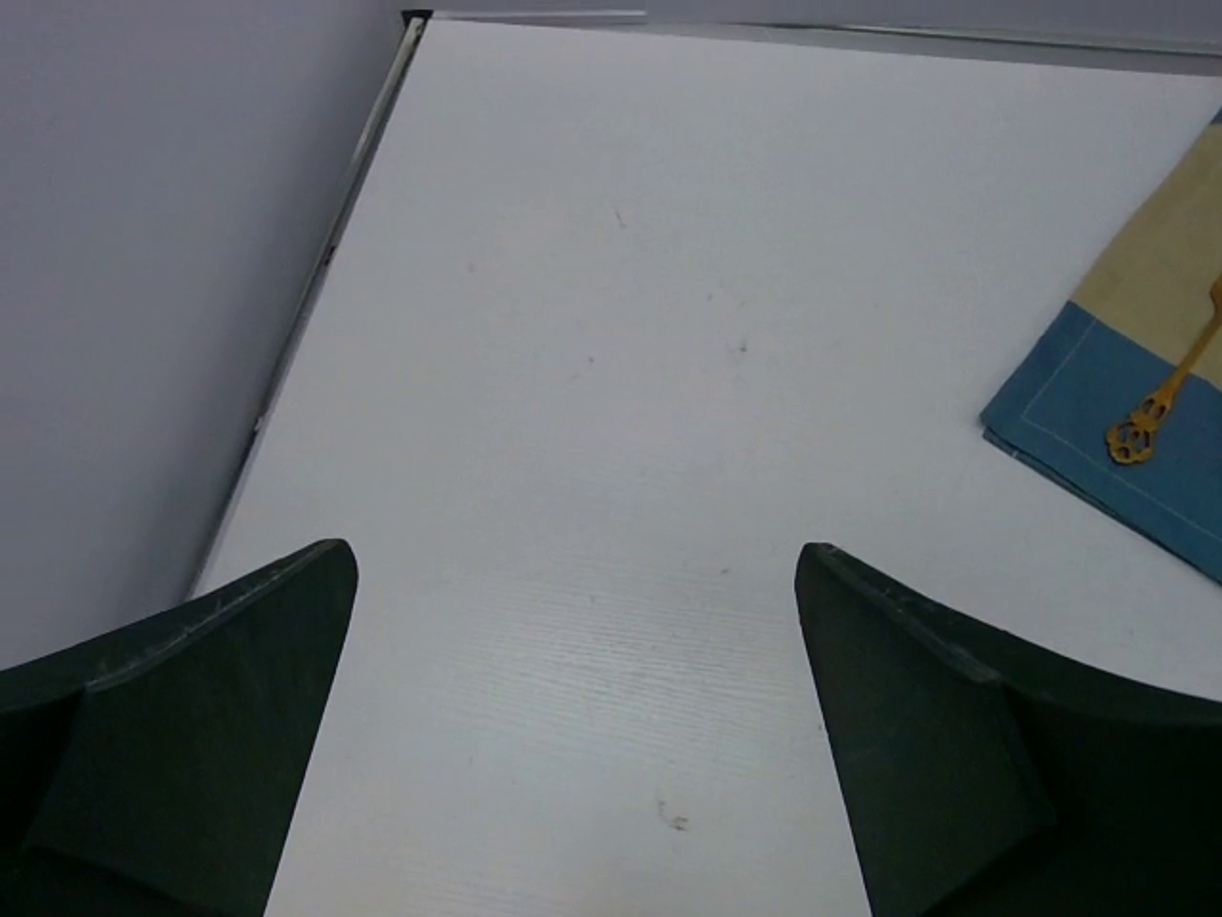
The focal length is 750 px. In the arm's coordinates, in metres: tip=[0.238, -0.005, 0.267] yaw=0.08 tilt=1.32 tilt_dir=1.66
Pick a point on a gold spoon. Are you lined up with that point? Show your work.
Gold spoon: pixel (1131, 440)
Going straight down, the gripper lands at: (620, 715)
Offset right in the picture ≈ 0.293 m
Offset up in the picture ≈ 0.146 m
Picture right, in the arm's axes = (cos(yaw), sin(yaw)) = (cos(0.08), sin(0.08)) = (0.997, 0.080)
Picture up, in the arm's axes = (-sin(yaw), cos(yaw)) = (-0.080, 0.997)
Move = offset right · picture right + offset up · picture up = 0.293 · (0.997, 0.080) + 0.146 · (-0.080, 0.997) = (0.280, 0.169) m
Target = tip + move = (0.238, -0.005) + (0.280, 0.169) = (0.518, 0.164) m
Length of the move = √(0.280² + 0.169²) = 0.327 m
Lined up (within 0.02 m)? 0.327 ≥ 0.02, so no
